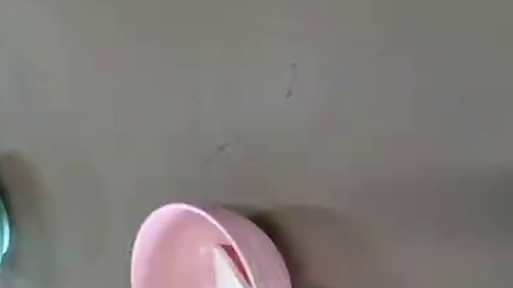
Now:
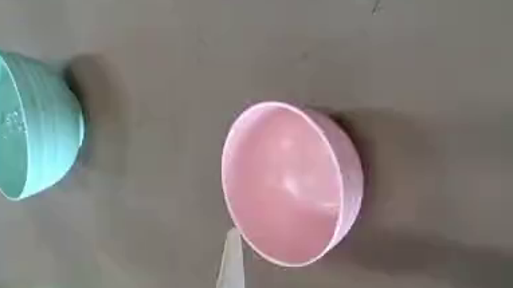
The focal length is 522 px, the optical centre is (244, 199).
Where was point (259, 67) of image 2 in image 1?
[175, 162]
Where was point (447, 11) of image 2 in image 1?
[367, 91]
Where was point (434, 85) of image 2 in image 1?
[361, 176]
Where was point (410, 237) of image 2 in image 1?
out of view
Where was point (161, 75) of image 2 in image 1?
[80, 173]
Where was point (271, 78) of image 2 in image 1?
[188, 173]
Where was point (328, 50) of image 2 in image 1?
[244, 140]
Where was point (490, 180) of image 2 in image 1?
out of view
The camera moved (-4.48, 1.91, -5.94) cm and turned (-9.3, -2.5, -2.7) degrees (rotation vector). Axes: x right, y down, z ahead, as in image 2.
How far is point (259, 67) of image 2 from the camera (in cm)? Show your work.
Match in image 1: (175, 162)
Lens distortion: small
Without the rotation = (175, 162) rotated by (9.3, 2.5, 2.7) degrees = (201, 73)
Shift in x = 201 - 259 = -58 px
Pixels from centre = 201 - 244 = -43 px
Depth = (focal length * move right - pixels from centre * move ahead) / shift = (522 * (-4.48) - (-43) * (-5.94)) / (-58) = (-2338.56 - 255.42) / (-58) = -2593.98 / (-58) = 44.7 cm
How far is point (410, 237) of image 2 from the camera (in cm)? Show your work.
Match in image 1: out of view, so can't triangulate
Estimated depth ≈ 36.6 cm
